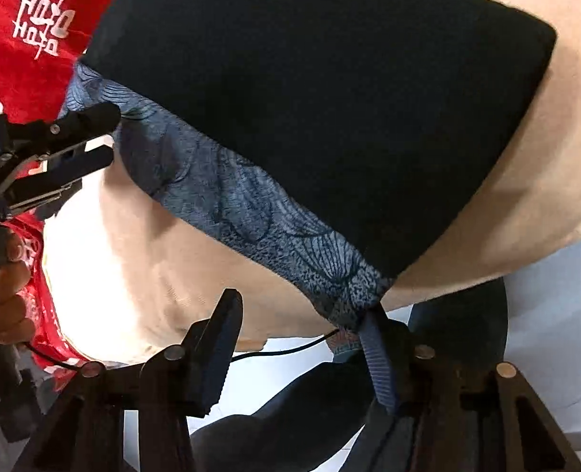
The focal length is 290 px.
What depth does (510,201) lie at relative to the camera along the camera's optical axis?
10.8 centimetres

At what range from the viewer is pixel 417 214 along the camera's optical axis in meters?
0.125

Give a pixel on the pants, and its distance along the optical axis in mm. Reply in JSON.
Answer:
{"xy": [315, 88], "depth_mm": 127}

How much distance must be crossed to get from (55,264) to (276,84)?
643 millimetres

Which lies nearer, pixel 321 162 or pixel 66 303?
pixel 321 162

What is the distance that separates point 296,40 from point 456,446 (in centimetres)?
16.8

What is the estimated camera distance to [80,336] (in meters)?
0.481

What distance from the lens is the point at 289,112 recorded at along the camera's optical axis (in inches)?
5.32

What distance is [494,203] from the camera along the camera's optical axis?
0.367 ft

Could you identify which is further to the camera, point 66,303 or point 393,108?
point 66,303

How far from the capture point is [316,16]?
0.116 meters

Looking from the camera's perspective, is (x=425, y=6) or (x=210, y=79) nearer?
(x=425, y=6)

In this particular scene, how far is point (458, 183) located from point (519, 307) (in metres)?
0.555

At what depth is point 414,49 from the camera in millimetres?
103

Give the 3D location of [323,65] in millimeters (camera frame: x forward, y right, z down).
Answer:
(122, 15, -81)

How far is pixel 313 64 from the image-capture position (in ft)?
0.406

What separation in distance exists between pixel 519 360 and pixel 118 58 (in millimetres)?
800

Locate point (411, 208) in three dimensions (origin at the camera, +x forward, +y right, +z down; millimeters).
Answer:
(125, 55, -12)
